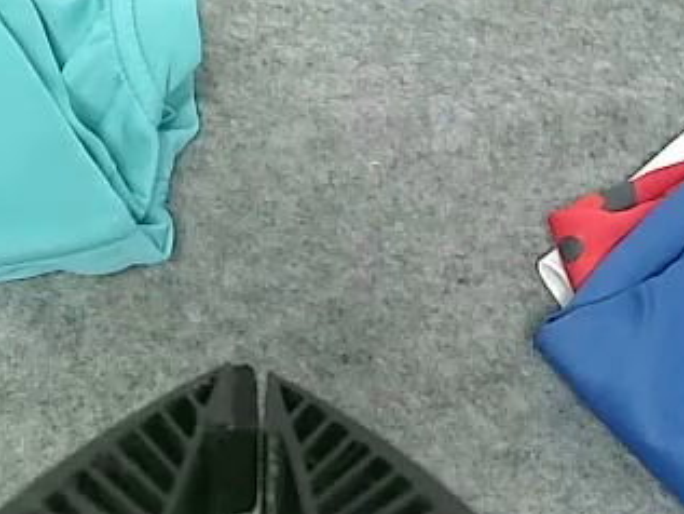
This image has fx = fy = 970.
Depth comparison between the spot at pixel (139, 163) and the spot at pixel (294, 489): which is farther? The spot at pixel (139, 163).
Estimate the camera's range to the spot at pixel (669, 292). 0.309 meters.
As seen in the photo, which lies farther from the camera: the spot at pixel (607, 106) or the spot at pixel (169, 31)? The spot at pixel (607, 106).
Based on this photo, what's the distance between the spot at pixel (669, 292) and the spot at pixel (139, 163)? 0.171 meters.
